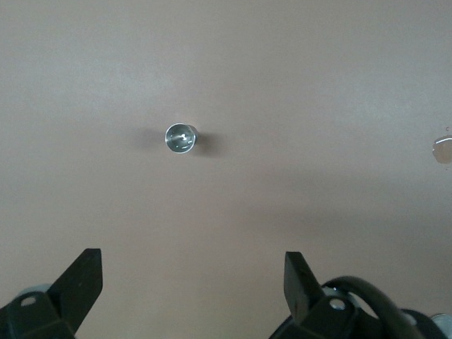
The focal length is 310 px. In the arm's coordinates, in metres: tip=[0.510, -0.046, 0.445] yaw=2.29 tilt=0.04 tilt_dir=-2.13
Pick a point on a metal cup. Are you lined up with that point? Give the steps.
Metal cup: at (181, 137)
Where the gripper would land: (211, 169)
Gap right in the image ≈ -0.051 m
Gap up in the image ≈ 0.065 m
Image right, in the arm's axes = (cos(yaw), sin(yaw)) = (cos(2.29), sin(2.29)) = (-0.659, 0.752)
Image up, in the arm's axes = (-sin(yaw), cos(yaw)) = (-0.752, -0.659)
Move = gap right × image right + gap up × image up = -0.051 × (-0.659, 0.752) + 0.065 × (-0.752, -0.659) = (-0.015, -0.081) m
Goal = tip + move = (0.510, -0.046) + (-0.015, -0.081) = (0.495, -0.127) m
Distance to move = √((-0.015)² + (-0.081)²) = 0.082 m
Lined up (within 0.02 m)? 0.082 ≥ 0.02, so no
